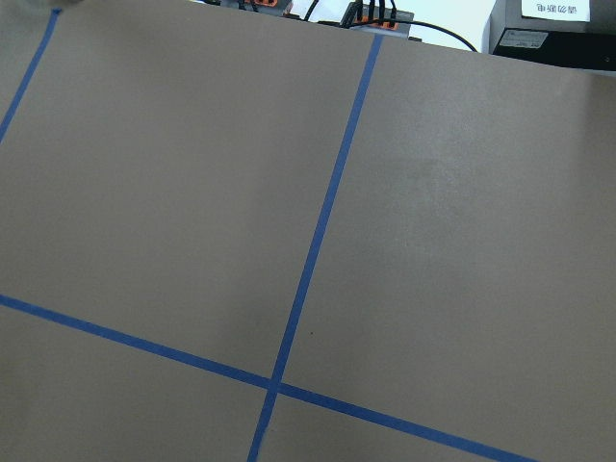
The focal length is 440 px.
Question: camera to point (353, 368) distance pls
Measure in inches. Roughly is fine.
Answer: 17 in.

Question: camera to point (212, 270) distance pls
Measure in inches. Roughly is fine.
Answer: 18 in.

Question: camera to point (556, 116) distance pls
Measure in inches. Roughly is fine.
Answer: 18 in.

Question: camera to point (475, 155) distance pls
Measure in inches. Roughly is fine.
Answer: 18 in.

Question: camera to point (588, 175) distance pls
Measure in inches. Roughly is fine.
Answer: 18 in.

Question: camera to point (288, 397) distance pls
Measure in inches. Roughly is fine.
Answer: 17 in.

